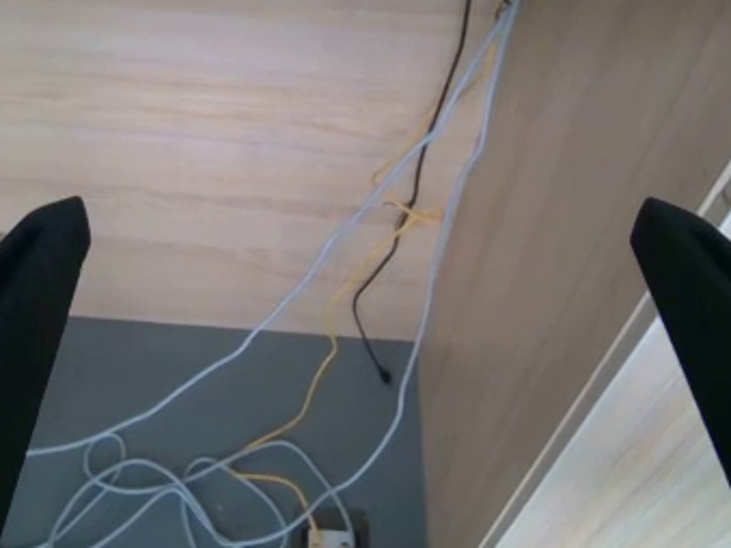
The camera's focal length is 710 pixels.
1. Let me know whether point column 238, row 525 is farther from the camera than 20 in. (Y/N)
Y
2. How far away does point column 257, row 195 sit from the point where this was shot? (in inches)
Roughly 41.2 in.
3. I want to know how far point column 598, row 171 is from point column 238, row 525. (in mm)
754 mm
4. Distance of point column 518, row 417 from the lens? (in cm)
Looks like 73.4 cm.
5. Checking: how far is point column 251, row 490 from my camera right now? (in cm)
Looks like 109.8 cm.
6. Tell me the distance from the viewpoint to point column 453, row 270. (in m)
Roughly 1.032 m from the viewpoint.
